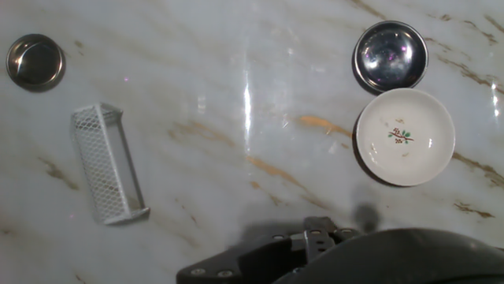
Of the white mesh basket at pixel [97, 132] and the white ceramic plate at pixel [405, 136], the white mesh basket is taller.
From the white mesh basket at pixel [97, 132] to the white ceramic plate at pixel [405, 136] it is 0.314 meters.
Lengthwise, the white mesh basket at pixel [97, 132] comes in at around 0.111 meters.
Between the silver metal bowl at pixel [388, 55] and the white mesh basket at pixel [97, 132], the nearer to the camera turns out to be the white mesh basket.
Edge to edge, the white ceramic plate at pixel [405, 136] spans 0.100 meters.
